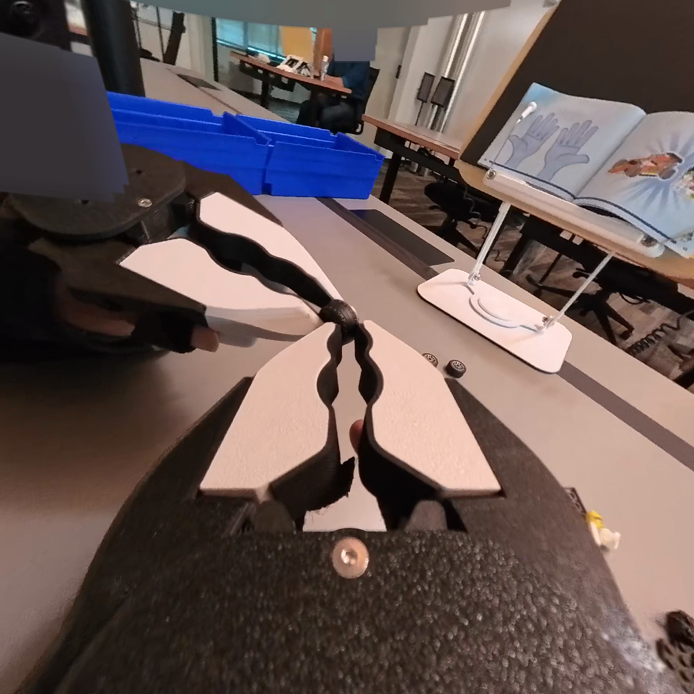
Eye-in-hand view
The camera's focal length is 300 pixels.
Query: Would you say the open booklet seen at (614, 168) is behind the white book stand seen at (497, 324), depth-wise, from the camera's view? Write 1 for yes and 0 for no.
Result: 0
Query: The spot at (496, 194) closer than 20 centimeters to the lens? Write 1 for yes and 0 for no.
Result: 0
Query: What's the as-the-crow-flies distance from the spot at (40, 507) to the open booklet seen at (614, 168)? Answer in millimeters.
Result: 564 millimeters.
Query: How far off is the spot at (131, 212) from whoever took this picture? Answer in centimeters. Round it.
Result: 14 centimeters.
